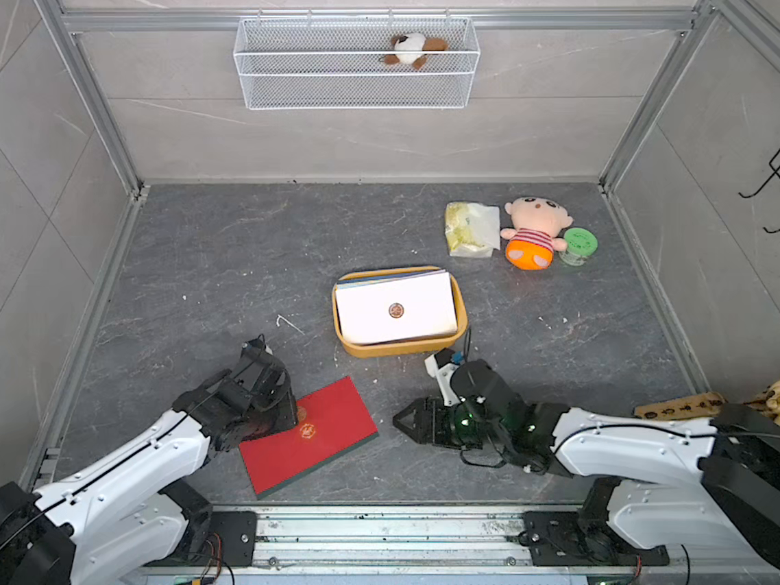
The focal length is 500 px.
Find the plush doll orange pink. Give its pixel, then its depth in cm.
(532, 241), 104.3 cm
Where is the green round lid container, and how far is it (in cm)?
(582, 243), 104.9 cm
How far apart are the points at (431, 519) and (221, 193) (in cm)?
81.1
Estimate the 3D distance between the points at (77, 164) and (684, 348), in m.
1.287
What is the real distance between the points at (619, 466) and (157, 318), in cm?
81.2
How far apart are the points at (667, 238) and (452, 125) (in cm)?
52.5
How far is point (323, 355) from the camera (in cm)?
94.5
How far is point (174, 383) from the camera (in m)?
0.909
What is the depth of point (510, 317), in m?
0.995
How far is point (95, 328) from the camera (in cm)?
100.2
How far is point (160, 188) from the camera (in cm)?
122.2
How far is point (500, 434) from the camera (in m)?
0.656
